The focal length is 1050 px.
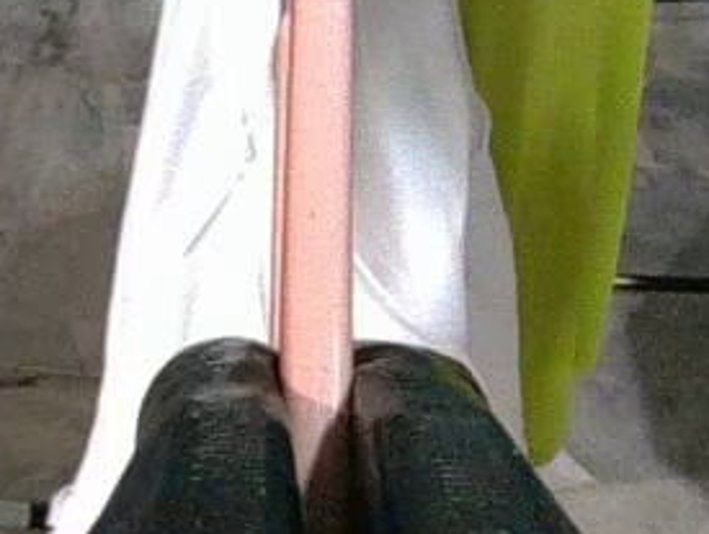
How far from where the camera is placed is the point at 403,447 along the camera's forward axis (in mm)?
74

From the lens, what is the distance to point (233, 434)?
7.2 centimetres

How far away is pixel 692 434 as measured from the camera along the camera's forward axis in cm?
110.5

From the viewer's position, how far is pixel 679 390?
1.15 meters

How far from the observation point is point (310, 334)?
0.295 ft

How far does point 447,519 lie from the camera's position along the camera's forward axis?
66mm

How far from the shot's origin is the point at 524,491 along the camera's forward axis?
70mm

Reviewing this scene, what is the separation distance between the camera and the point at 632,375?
116.7 cm
